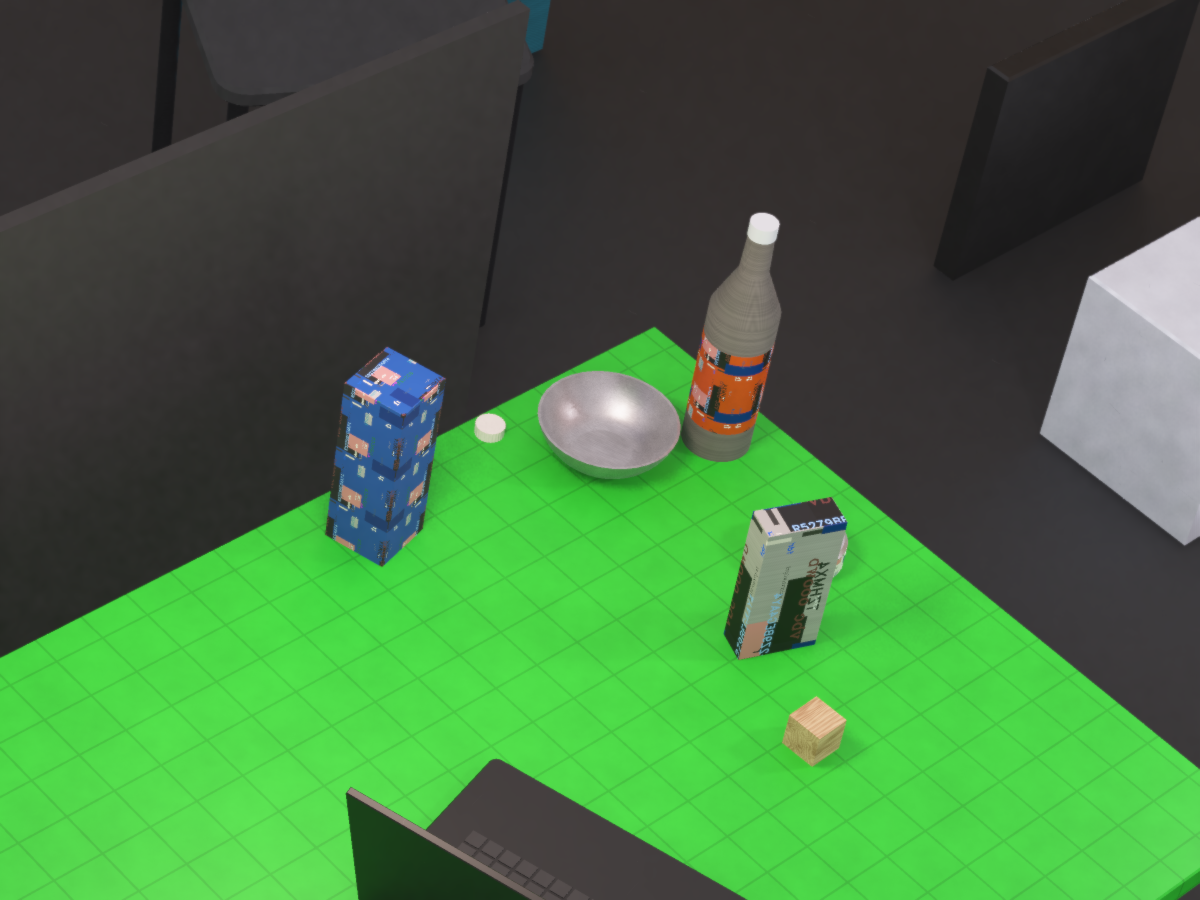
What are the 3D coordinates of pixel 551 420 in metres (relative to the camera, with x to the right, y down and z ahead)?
(-0.052, -0.031, 3.702)

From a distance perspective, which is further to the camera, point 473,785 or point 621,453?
point 621,453

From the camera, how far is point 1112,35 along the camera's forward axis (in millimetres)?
5104

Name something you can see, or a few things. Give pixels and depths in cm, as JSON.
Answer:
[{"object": "bowl", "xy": [608, 424], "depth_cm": 373.8}, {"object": "box", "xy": [784, 577], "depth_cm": 344.9}]

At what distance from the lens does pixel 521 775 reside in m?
3.34

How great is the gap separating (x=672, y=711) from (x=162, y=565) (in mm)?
789

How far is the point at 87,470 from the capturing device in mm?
3768

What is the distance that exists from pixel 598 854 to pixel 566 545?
426 millimetres

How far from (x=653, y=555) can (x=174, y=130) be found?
1845 mm

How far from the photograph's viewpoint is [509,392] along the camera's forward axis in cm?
489.1

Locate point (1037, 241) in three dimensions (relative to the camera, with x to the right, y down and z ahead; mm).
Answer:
(668, -318, 5320)

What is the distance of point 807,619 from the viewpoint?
351.1 centimetres

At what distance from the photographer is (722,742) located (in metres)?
3.43

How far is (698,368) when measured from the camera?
12.050 feet

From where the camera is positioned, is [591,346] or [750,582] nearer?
[750,582]

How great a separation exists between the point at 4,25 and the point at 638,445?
1989 mm

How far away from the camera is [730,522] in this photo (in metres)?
3.66

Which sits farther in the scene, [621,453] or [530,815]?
[621,453]
